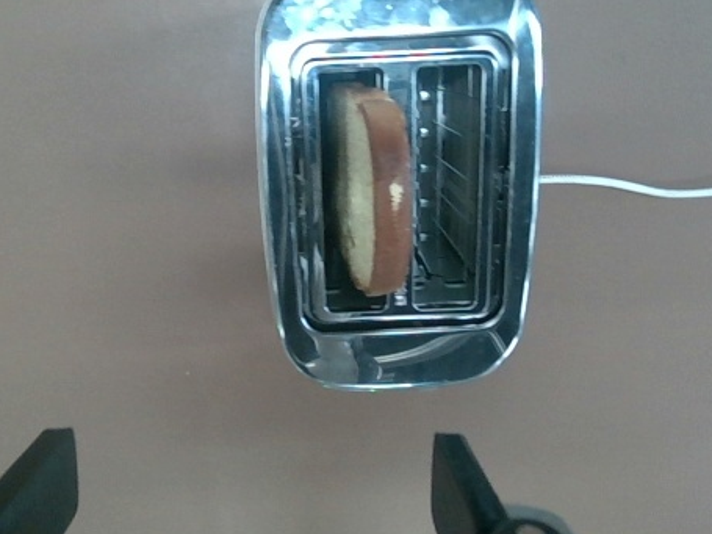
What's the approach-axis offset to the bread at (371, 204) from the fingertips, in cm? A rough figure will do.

13 cm.

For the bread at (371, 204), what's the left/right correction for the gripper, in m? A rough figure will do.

Right 0.05 m.

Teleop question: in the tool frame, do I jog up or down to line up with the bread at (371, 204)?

Up.

